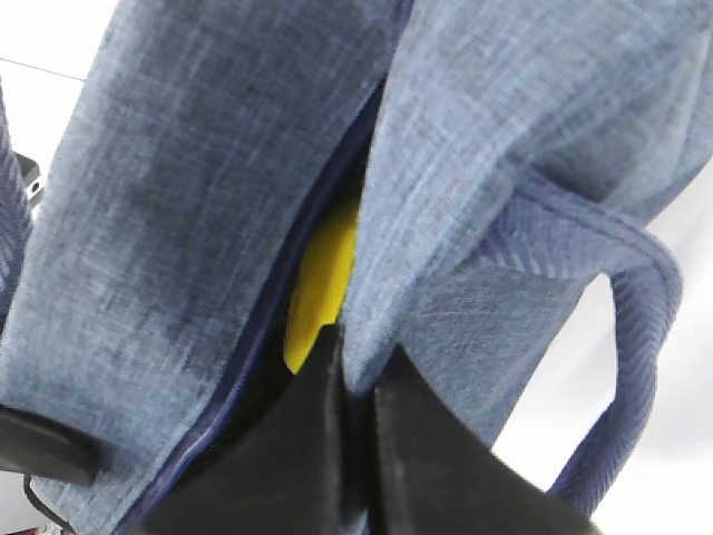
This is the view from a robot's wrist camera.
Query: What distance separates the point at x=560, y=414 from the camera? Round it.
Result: About 10 inches.
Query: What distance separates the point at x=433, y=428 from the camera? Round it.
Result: About 3 inches.
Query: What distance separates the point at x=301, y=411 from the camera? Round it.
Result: About 3 inches.
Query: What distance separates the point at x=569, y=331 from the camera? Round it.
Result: About 10 inches.
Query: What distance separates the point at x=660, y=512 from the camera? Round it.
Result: About 9 inches.
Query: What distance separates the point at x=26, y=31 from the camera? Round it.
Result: About 26 inches.
